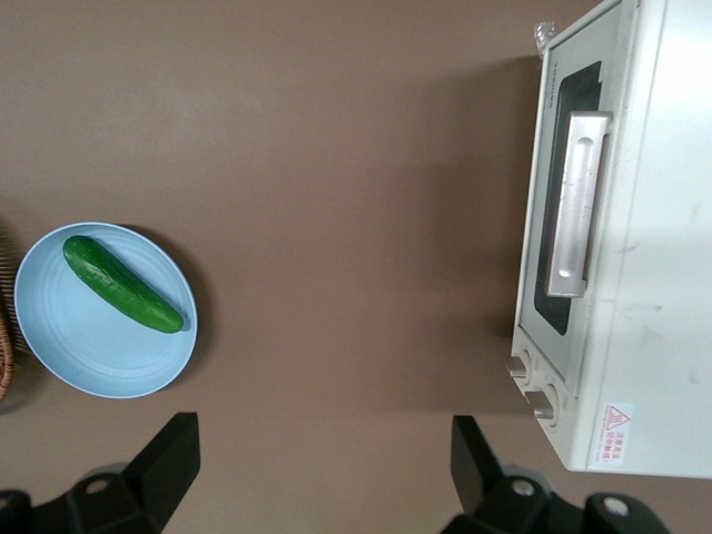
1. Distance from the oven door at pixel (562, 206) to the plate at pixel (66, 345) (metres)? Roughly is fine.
0.57 m
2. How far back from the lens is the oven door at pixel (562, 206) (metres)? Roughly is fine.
0.30 m
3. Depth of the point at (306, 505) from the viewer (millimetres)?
590 mm
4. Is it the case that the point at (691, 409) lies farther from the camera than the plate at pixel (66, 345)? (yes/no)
No
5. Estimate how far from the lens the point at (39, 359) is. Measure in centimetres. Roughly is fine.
52 cm
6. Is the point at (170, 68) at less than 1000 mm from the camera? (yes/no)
Yes
